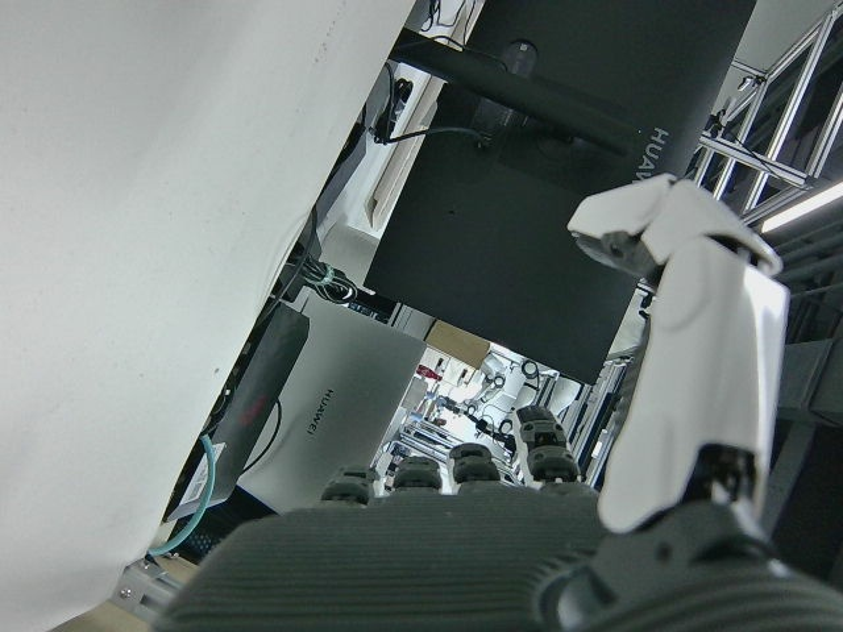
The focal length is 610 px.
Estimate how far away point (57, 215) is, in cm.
27.1
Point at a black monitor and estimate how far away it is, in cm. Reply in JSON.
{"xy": [478, 253], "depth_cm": 75.6}
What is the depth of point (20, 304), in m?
0.273
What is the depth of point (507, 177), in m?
0.755
